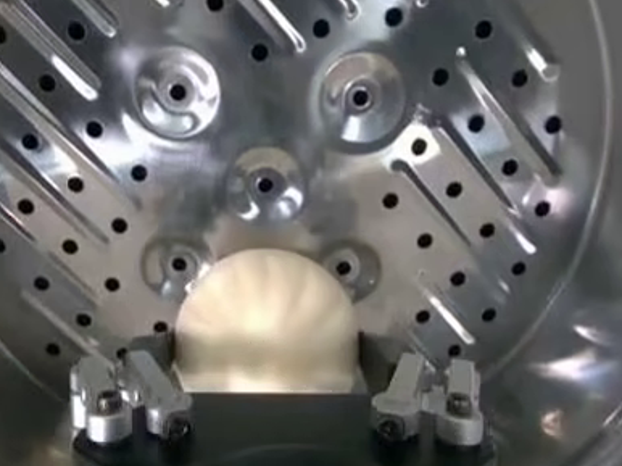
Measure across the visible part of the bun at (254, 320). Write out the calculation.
Actual span ≈ 7.8 cm
Endpoints: (178, 320), (355, 320)
Apparent span = 355 - 178 = 177 px
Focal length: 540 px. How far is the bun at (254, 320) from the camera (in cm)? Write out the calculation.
Distance = focal length × actual span / apparent span = 540 × 7.8 / 177 = 23.8 cm
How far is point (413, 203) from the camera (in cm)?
22.3
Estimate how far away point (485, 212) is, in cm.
22.5
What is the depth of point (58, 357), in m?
0.251
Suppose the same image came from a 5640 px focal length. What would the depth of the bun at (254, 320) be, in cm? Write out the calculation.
Distance = focal length × actual span / apparent span = 5640 × 7.8 / 177 = 248.5 cm
